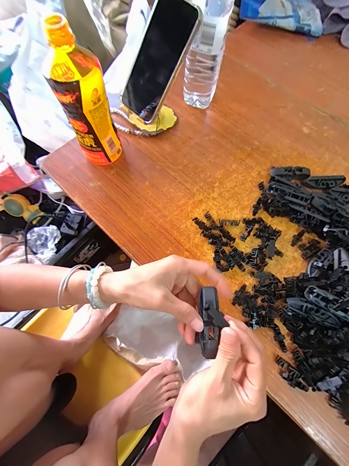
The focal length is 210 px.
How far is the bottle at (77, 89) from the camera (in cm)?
31.6
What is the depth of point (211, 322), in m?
0.205
